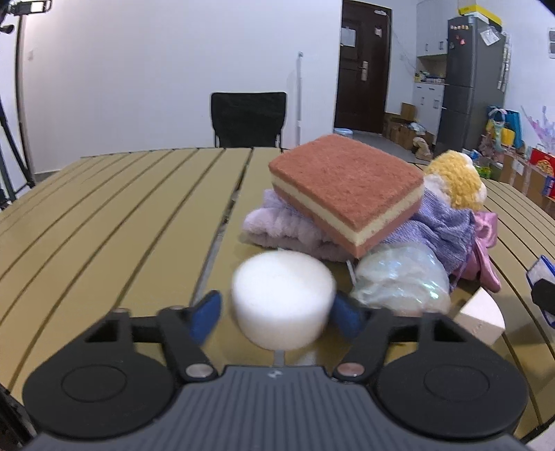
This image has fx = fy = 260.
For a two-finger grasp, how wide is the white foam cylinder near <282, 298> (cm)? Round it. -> 5 cm
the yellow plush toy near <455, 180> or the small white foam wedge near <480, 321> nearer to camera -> The small white foam wedge
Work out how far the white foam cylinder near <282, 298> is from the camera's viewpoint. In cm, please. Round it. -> 13 cm
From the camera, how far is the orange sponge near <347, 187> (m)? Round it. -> 0.15 m
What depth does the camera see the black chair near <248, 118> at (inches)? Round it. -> 45 in
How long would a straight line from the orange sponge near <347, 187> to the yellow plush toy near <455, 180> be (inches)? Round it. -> 4 in
